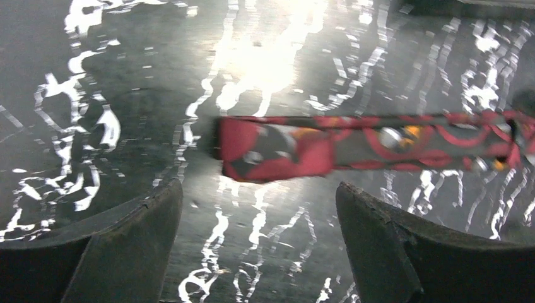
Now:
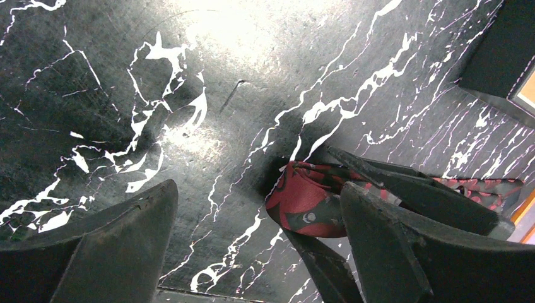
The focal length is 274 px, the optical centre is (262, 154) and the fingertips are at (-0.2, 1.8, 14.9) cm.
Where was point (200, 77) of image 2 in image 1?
[100, 98]
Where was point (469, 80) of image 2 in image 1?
[425, 5]
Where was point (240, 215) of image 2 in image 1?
[200, 215]
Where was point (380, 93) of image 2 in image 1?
[303, 55]
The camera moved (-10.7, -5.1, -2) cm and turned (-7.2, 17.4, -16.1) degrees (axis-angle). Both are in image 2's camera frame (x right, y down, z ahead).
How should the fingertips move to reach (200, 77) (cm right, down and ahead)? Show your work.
Same point in image 1: (100, 98)
Lens distortion: small
With the camera's turn undone = (100, 98) rotated by (7.2, -17.4, 16.1) degrees = (-17, -33)
Parallax in x = -17 − 200 = -217 px
Pixels from centre = -17 − 262 = -279 px
Depth = (focal length × move right − pixels from centre × move ahead) ÷ parallax = (274 × (-10.7) − (-279) × (-2)) ÷ (-217) = (-2931.8 − 558) ÷ (-217) = -3489.8 ÷ (-217) = 16.1 cm
Right of the camera = (x − centre x) × depth ÷ focal length = (200 − 262) × 16.1 ÷ 274 = -3.6 cm
Down from the camera = (y − centre y) × depth ÷ focal length = (77 − 154) × 16.1 ÷ 274 = -4.5 cm
Offset = (right, down, depth) − fingertips = (-3.6, -4.5, 16.1) − (-0.2, 1.8, 14.9) = (-3.4, -6.3, 1.2) cm
Between the fingers? no
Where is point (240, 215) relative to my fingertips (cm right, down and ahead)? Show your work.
Same point in image 1: (200, 215)
Lens distortion: small
With the camera's turn undone = (200, 215) rotated by (7.2, -17.4, 16.1) degrees = (94, 151)
Parallax in x = 94 − 240 = -146 px
Pixels from centre = 94 − 262 = -168 px
Depth = (focal length × move right − pixels from centre × move ahead) ÷ parallax = (274 × (-10.7) − (-168) × (-2)) ÷ (-146) = (-2931.8 − 336) ÷ (-146) = -3267.8 ÷ (-146) = 22.4 cm
Right of the camera = (x − centre x) × depth ÷ focal length = (240 − 262) × 22.4 ÷ 274 = -1.8 cm
Down from the camera = (y − centre y) × depth ÷ focal length = (215 − 154) × 22.4 ÷ 274 = 5.0 cm
Offset = (right, down, depth) − fingertips = (-1.8, 5.0, 22.4) − (-0.2, 1.8, 14.9) = (-1.6, 3.2, 7.5) cm
Between the fingers? no
